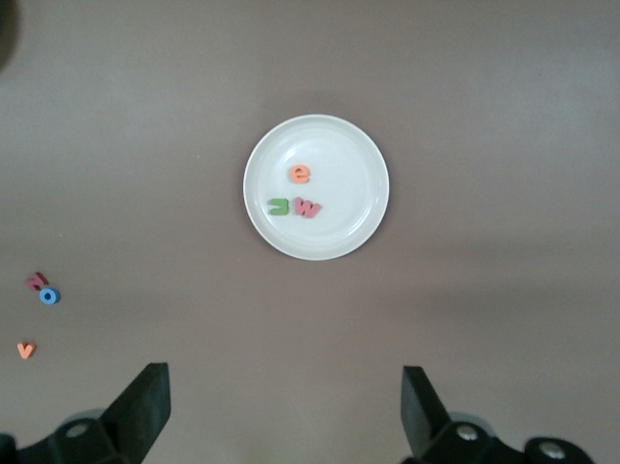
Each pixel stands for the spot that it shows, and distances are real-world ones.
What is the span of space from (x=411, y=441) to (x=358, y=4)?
534 mm

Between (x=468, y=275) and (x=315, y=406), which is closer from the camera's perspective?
(x=468, y=275)

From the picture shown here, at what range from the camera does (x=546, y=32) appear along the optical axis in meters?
0.515

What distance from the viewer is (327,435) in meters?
0.638

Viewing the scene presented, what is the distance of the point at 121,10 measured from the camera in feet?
1.725

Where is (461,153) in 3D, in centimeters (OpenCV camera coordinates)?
(21.1, -11.0, 54.8)

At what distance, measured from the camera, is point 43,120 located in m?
0.556

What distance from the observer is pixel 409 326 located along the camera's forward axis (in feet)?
1.960

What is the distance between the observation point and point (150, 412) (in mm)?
134

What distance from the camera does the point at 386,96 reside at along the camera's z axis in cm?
53.6

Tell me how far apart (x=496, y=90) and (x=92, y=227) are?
608 millimetres

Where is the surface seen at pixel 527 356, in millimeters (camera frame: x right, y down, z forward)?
(335, 192, 600)

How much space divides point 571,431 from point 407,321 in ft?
1.076

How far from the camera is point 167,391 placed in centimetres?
15.6

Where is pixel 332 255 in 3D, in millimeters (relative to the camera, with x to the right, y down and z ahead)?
(32, 33, 562)

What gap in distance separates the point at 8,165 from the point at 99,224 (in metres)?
0.152

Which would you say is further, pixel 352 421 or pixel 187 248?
pixel 352 421

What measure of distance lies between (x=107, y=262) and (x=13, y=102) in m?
0.256

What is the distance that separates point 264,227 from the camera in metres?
0.560

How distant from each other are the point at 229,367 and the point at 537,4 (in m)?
0.675

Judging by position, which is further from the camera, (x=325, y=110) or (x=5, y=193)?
(x=5, y=193)
